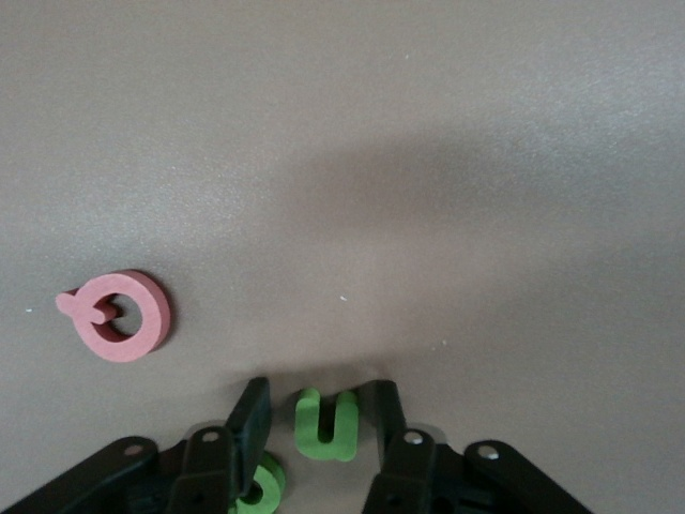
Question: How far off is pixel x=630, y=290 from whoever took this picture?
Answer: 0.147 m

Question: For pixel x=422, y=61 and pixel x=520, y=467, which is farther from the camera?
Answer: pixel x=422, y=61

Question: Pixel x=532, y=182 vs pixel x=520, y=468, which is nearer the lens?
Answer: pixel x=520, y=468

Question: Depth to pixel x=239, y=184, please.
Answer: 0.146 m

Question: Is pixel x=345, y=29 at less than 0.2 m from the camera?
Answer: yes

Question: Distance between pixel x=422, y=61 and pixel x=239, y=184 please
Answer: 0.075 m

Question: Roughly how far is pixel x=630, y=290 from pixel x=520, y=467 in the actual scene?
Answer: 0.085 m

Question: Distance, pixel x=520, y=468 to pixel x=345, y=29?
Answer: 0.140 m

